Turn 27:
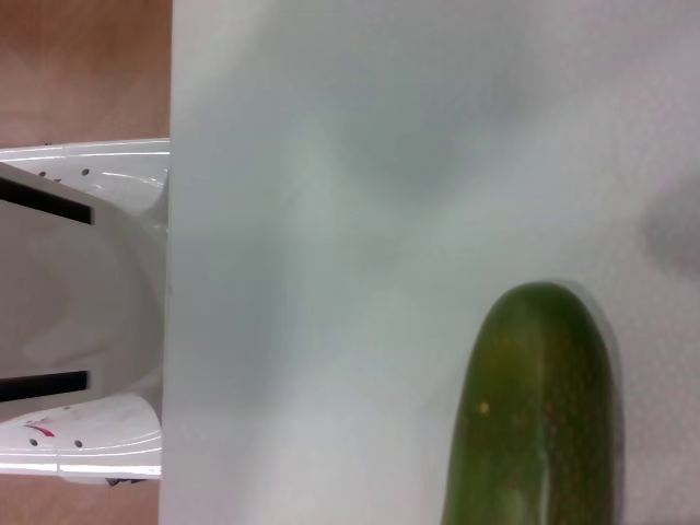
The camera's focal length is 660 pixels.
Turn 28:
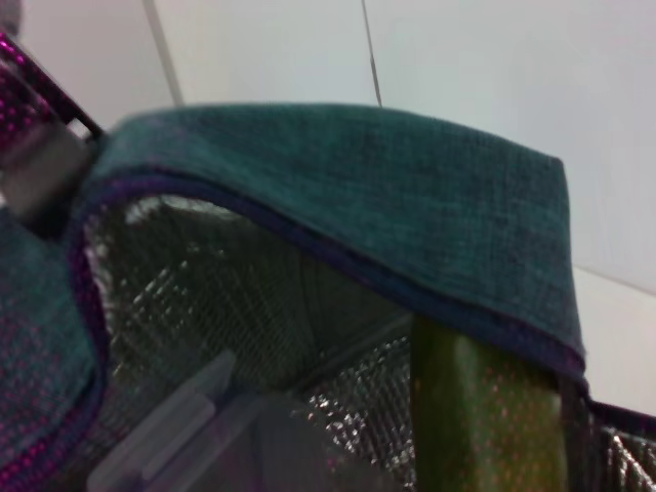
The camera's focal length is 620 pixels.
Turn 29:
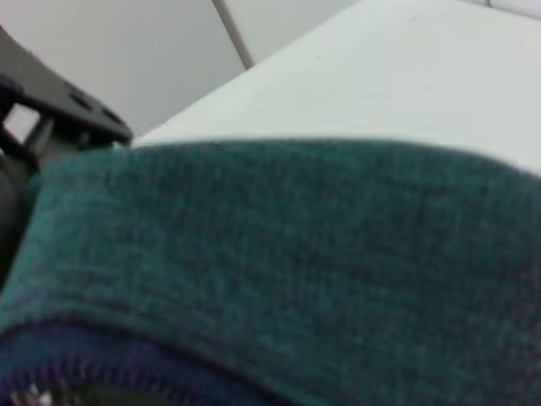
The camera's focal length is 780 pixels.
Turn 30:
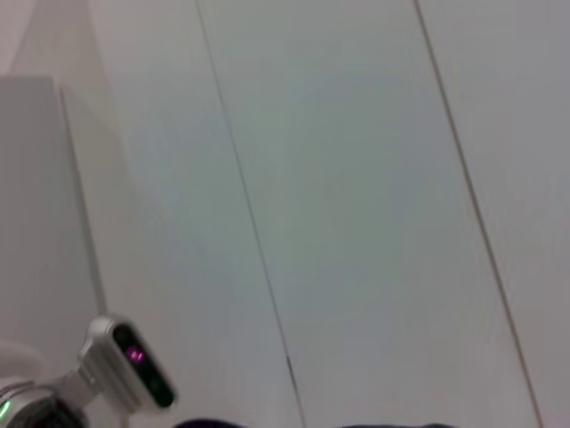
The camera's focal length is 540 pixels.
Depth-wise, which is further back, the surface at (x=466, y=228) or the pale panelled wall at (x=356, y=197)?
pale panelled wall at (x=356, y=197)
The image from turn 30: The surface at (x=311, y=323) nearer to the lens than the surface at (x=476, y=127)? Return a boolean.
false
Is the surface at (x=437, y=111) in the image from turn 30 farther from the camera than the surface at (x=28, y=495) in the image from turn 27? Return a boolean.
false
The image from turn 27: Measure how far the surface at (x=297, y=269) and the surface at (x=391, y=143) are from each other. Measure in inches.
2.1
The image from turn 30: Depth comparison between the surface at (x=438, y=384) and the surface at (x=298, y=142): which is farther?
surface at (x=298, y=142)
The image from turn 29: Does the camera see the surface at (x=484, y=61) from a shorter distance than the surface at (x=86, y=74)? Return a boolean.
true
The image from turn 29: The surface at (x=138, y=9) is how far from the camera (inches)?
59.7
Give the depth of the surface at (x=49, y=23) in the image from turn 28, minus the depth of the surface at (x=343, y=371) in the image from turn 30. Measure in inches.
24.9
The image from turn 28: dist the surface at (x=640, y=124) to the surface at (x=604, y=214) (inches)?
3.1
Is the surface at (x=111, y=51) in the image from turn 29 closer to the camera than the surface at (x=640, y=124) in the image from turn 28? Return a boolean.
false
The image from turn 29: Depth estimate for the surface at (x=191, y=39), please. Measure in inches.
62.1
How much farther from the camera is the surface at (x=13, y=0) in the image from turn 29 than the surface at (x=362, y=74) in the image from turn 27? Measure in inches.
47.5
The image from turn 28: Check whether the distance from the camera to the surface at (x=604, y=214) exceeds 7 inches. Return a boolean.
true
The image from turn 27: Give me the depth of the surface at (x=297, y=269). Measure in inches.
9.0
